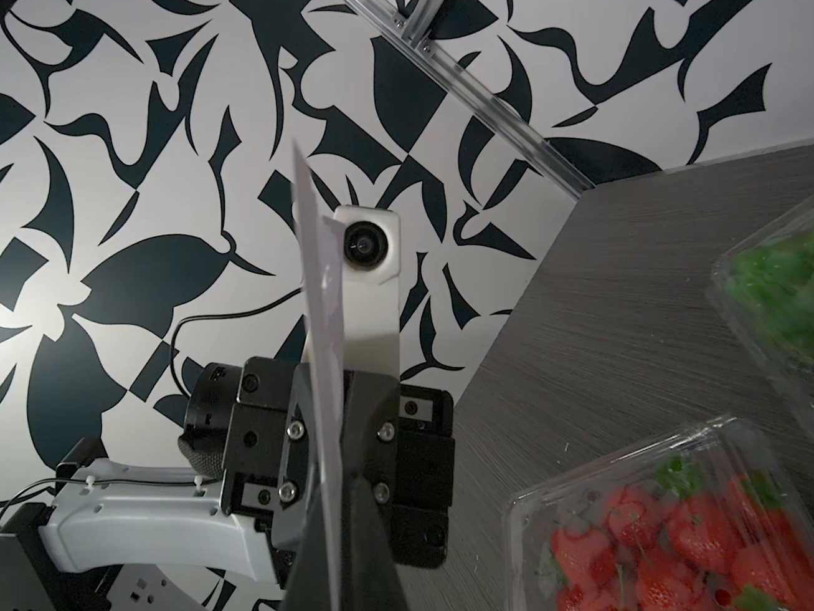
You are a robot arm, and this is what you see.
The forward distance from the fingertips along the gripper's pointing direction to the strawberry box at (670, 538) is 111 mm.
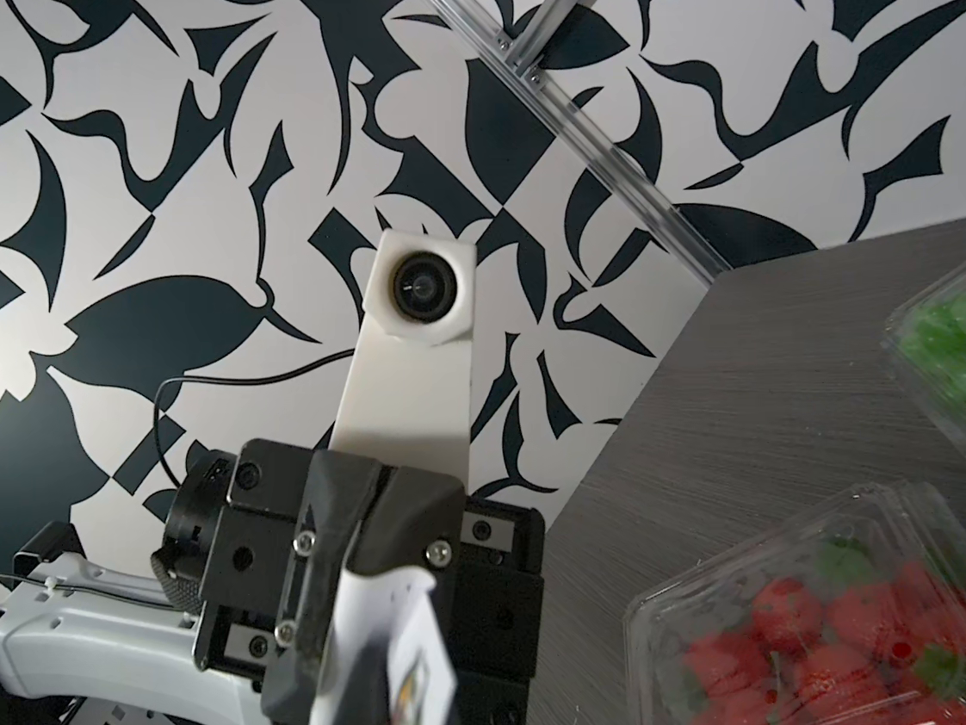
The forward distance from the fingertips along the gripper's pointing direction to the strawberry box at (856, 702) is 118 mm.
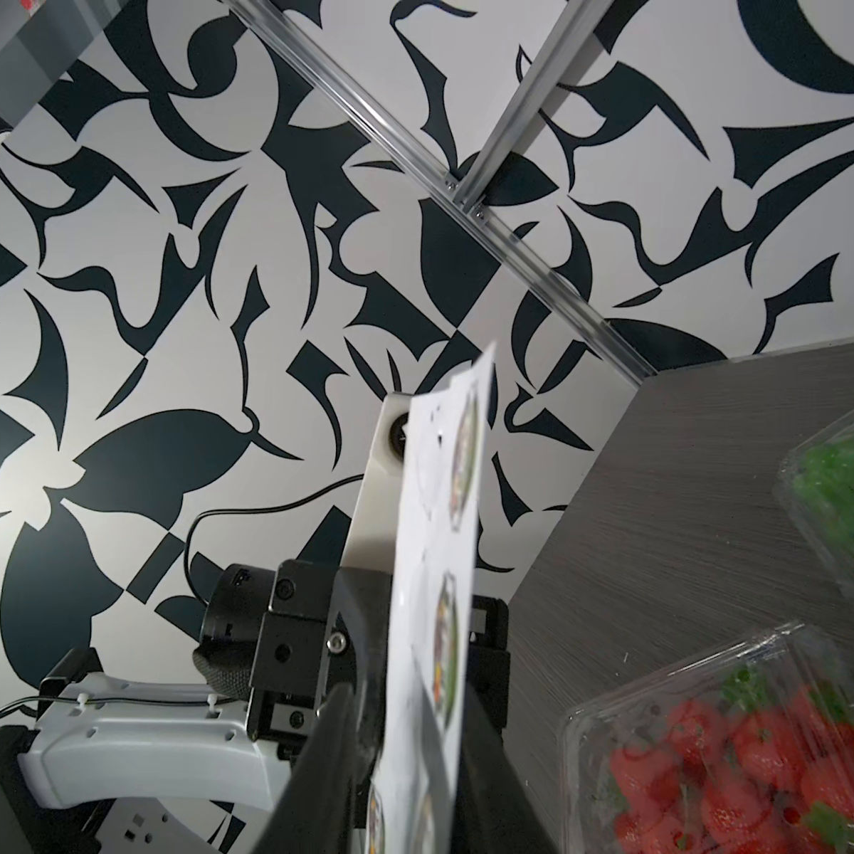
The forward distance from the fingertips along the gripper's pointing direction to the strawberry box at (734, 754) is 120 mm.
